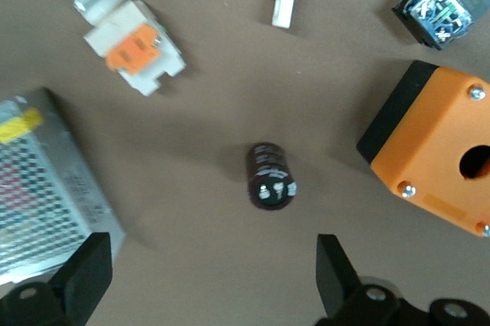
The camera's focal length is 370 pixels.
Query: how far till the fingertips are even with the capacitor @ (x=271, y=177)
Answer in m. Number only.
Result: 0.061
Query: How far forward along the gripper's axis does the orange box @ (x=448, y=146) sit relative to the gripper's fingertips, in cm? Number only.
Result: 4.0
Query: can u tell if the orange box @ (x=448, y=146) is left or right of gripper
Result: right
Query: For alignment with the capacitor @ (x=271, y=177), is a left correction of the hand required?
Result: No
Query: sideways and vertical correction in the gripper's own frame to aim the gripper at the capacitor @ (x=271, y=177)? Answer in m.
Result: 0.032 to the right, 0.021 up
